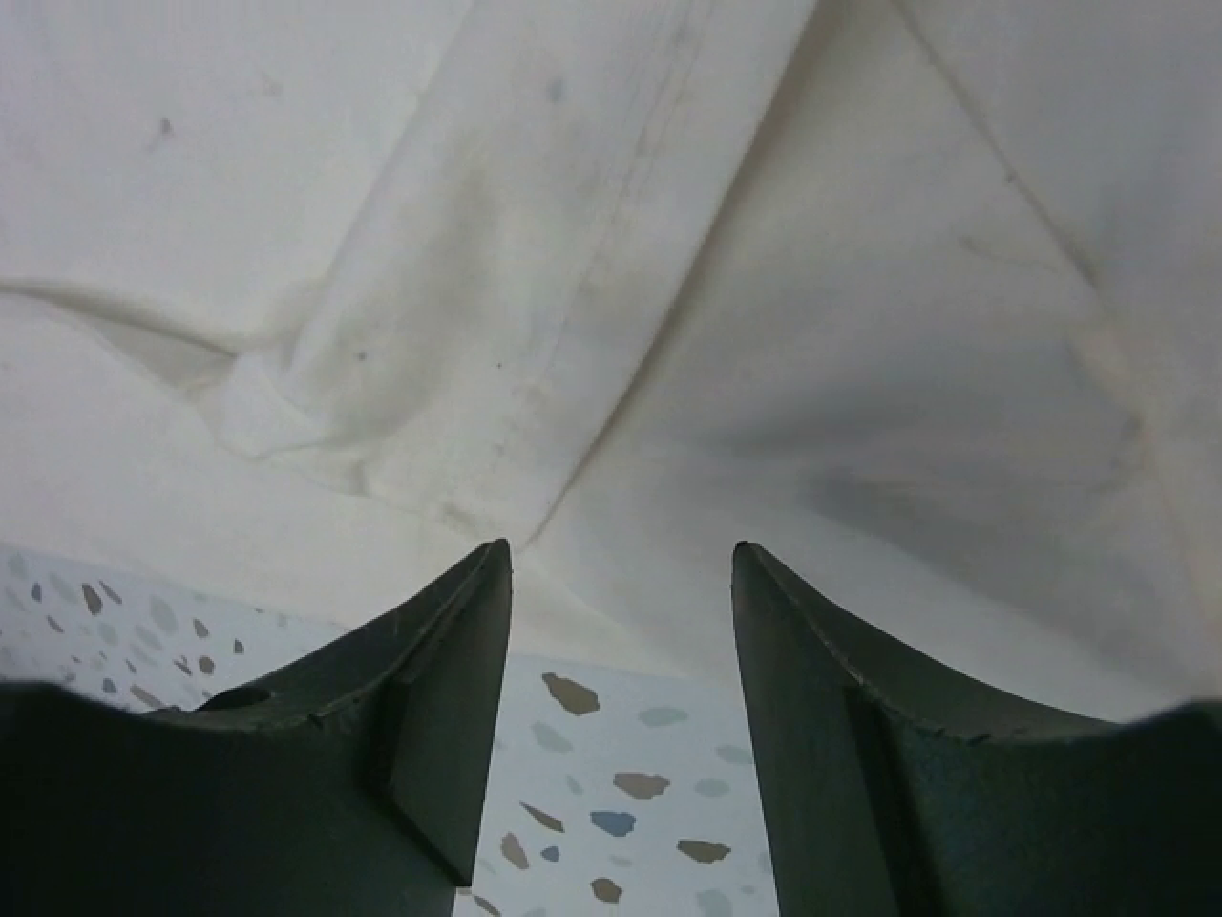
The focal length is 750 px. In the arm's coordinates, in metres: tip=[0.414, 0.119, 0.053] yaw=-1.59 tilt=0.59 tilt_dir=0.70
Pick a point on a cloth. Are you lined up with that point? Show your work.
Cloth: at (379, 287)
Going straight down, the gripper lands at: (683, 485)
Error right in the image ≈ -0.075 m
Error up in the image ≈ 0.044 m
Image right, in the arm's axes = (cos(yaw), sin(yaw)) = (cos(-1.59), sin(-1.59)) = (-0.019, -1.000)
Image up, in the arm's axes = (-sin(yaw), cos(yaw)) = (1.000, -0.019)
Move = error right · image right + error up · image up = -0.075 · (-0.019, -1.000) + 0.044 · (1.000, -0.019) = (0.045, 0.074) m
Goal = tip + move = (0.414, 0.119) + (0.045, 0.074) = (0.459, 0.193) m
Length of the move = √(0.045² + 0.074²) = 0.087 m
Lined up (within 0.02 m)? 0.087 ≥ 0.02, so no
